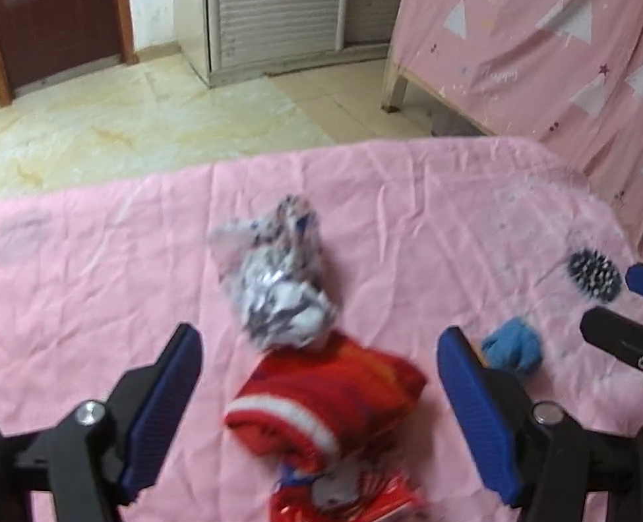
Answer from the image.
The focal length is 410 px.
**For this image, determine the depth of pixel x=537, y=434. I need it in millimeters. Roughly is fine. Format: JSON**
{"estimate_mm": 70}

**Is pixel x=597, y=174 or is pixel x=539, y=418 the farther one from the camera? Format: JSON**
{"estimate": "pixel x=597, y=174"}

**what depth is pixel x=426, y=325 at
I need it in millimeters. Roughly is fine. Format: JSON**
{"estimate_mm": 219}

**depth from camera for pixel x=145, y=381
I need it in millimeters. Roughly is fine. Format: JSON**
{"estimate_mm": 85}

**Taking 300 mm as the threshold, is pixel x=258, y=271 beyond it from the camera? Format: JSON**
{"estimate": false}

